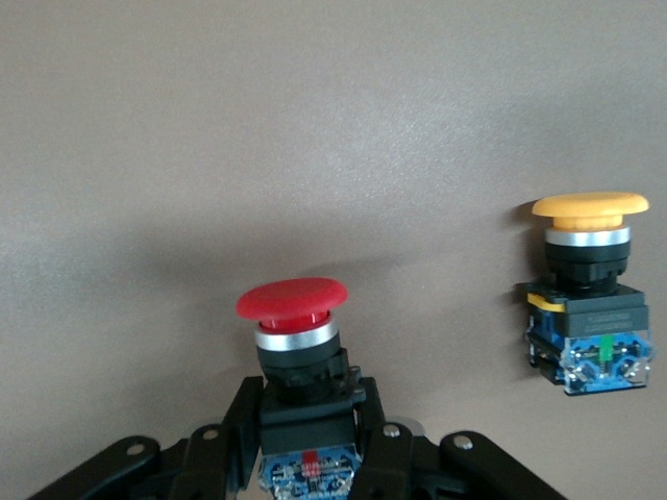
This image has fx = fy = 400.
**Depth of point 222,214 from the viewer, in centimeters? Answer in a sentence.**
Point 222,214 lies at roughly 16.8 centimeters from the camera.

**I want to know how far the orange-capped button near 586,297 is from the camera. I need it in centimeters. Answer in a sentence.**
The camera sees the orange-capped button near 586,297 at a depth of 15.4 centimeters.

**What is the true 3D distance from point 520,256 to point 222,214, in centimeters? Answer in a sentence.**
Measured point to point, point 520,256 and point 222,214 are 13.1 centimeters apart.

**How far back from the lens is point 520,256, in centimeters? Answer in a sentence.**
The range from the camera to point 520,256 is 17.8 centimeters.

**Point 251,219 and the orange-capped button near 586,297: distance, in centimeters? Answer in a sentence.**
Point 251,219 and the orange-capped button near 586,297 sit about 13.6 centimeters from each other.

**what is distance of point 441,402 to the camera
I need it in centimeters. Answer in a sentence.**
The range from the camera to point 441,402 is 18.3 centimeters.

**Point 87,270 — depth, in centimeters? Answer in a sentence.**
Point 87,270 has a depth from the camera of 16.7 centimeters.

